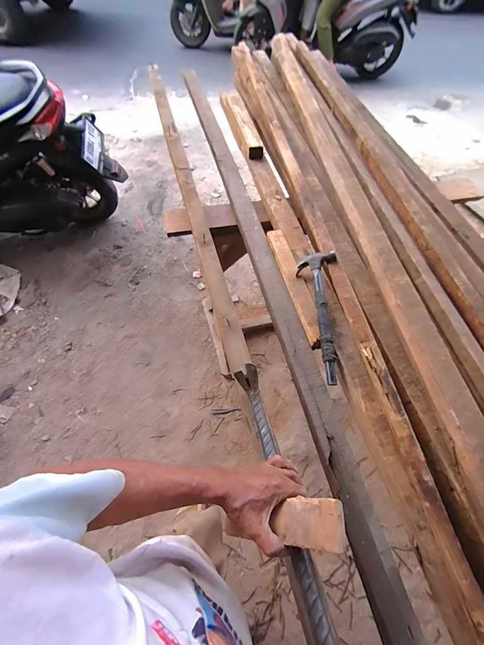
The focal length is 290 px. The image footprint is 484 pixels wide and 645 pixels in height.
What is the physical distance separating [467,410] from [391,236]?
462 millimetres

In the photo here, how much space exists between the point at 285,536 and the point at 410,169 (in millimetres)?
1233

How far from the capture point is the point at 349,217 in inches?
33.26

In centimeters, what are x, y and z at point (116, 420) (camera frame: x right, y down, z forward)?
(-58.6, 45.8, 138.2)

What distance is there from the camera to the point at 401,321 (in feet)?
2.211

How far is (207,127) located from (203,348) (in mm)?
1004

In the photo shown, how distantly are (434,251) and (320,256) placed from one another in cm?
29.4

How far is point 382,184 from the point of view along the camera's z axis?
3.076ft

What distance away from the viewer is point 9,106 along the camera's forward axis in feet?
4.079

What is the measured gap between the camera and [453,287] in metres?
0.716

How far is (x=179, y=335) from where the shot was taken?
1.618 m

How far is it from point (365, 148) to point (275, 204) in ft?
1.236

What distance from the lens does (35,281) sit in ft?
5.755

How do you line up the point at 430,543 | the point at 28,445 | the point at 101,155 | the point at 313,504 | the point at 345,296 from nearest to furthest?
the point at 313,504
the point at 430,543
the point at 345,296
the point at 28,445
the point at 101,155

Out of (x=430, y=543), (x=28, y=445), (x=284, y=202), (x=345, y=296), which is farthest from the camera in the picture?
(x=28, y=445)

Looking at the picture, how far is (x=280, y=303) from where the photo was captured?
2.564ft

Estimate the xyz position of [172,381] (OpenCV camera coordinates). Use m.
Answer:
(-0.353, 0.298, 1.490)

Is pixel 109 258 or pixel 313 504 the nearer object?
pixel 313 504

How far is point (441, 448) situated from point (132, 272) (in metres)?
1.711

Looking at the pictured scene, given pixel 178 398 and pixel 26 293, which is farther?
pixel 26 293

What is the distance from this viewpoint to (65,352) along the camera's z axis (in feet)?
5.078

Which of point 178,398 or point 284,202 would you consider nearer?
point 284,202

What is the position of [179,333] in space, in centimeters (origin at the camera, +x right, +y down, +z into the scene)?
(-34.6, 5.8, 162.8)
